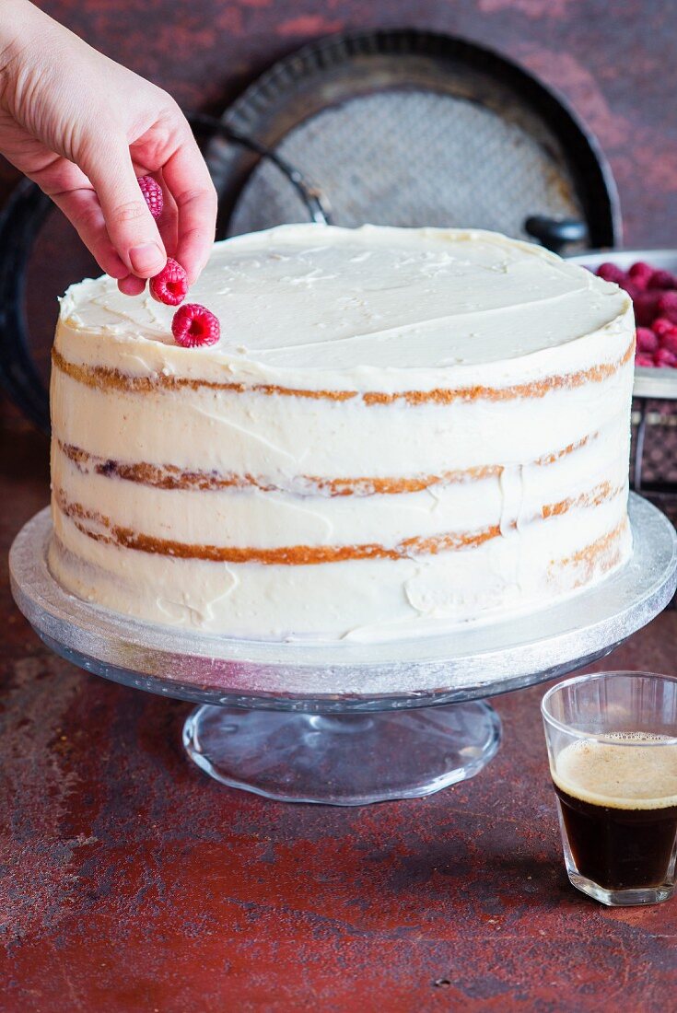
Q: Is it the cake stand base at (342, 751) or the layer cake at (345, 436) that's closer to the camera?
A: the layer cake
Q: Is the spot at (135, 817) at less than 60 cm from the camera?
A: no
Q: the depth at the spot at (450, 854)? I need it in cm.
A: roughly 72.9 cm
Q: At what distance from the camera does the spot at (602, 435) appear? I need it in cm.
A: roughly 72.5 cm
Q: Depth reading at the spot at (321, 389)? I need it in cm.
A: roughly 66.6 cm
Q: how far is the layer cake at (345, 436) from the spot at (321, 389) in real life
I need it in cm.
A: roughly 2.0 cm
